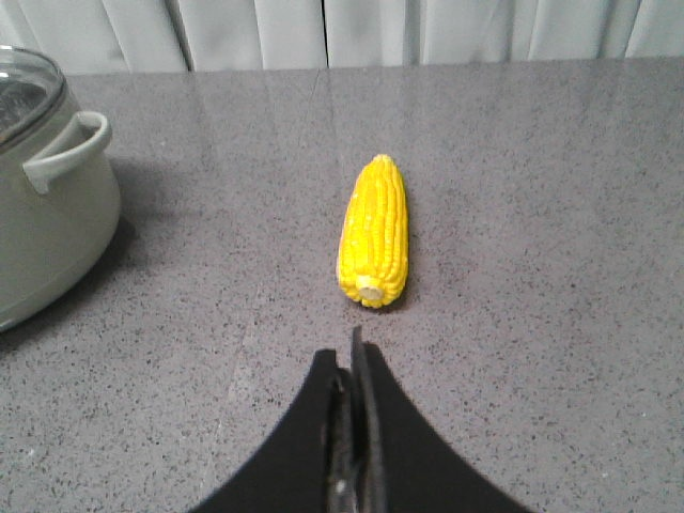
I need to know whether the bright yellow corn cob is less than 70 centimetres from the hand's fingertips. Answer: yes
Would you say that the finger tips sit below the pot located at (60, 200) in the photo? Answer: yes
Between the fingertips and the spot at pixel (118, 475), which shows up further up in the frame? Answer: the fingertips
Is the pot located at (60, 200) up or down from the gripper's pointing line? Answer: down
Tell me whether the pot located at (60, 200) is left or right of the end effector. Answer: left
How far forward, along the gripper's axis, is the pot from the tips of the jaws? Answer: 25.6 centimetres
